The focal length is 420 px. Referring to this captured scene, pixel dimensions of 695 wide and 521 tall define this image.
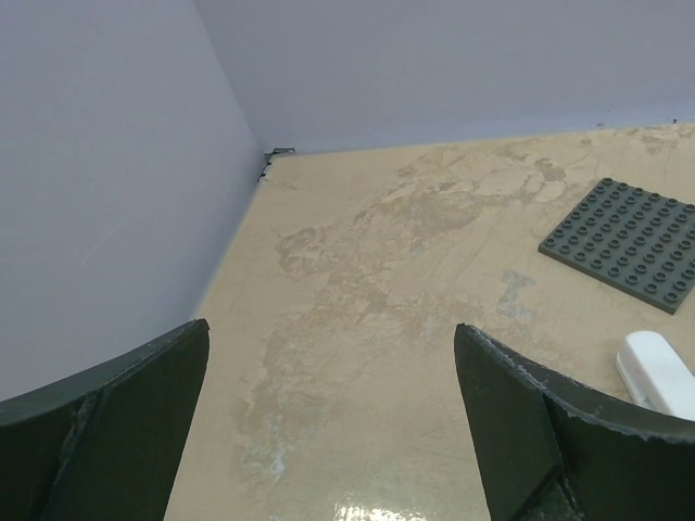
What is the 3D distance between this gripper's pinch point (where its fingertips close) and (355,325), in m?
0.282

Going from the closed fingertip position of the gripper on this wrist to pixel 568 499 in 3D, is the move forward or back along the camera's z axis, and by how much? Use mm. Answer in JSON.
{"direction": "back", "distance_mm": 76}

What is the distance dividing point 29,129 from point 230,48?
0.325 m

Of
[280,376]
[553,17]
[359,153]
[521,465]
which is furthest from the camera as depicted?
[359,153]

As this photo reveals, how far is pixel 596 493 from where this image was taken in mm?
65

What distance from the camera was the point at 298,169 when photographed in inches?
25.18

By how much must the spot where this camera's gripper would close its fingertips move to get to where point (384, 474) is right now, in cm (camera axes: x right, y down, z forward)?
(3.2, 14.0, 18.0)

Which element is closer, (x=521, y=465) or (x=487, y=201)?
(x=521, y=465)

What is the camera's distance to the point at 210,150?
0.591 metres

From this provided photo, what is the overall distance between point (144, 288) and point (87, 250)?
83 mm

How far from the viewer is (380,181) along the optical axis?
0.572 m

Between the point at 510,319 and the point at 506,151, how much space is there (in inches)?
10.31

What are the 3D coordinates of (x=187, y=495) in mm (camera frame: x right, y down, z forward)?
(-141, 195, 353)

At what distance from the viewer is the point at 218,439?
0.381m

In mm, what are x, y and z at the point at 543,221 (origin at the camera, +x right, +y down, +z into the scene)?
(205, -46, 458)

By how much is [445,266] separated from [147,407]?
0.379 metres

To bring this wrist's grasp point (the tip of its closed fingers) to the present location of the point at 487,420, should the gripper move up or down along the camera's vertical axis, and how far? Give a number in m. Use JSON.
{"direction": "down", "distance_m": 0.018}

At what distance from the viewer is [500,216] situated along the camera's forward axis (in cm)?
47.9

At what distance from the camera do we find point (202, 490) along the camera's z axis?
13.90 inches

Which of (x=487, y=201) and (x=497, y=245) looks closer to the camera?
(x=497, y=245)

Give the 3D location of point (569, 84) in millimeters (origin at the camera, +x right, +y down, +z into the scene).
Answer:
(277, -231, 538)

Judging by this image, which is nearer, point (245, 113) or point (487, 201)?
point (487, 201)

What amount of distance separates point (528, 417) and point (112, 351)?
45.3 centimetres

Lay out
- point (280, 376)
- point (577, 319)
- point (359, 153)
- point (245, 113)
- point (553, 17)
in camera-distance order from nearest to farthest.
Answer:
point (577, 319) < point (280, 376) < point (553, 17) < point (359, 153) < point (245, 113)

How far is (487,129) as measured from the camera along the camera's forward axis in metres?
0.599

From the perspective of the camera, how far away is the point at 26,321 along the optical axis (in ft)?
1.158

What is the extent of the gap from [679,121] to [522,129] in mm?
182
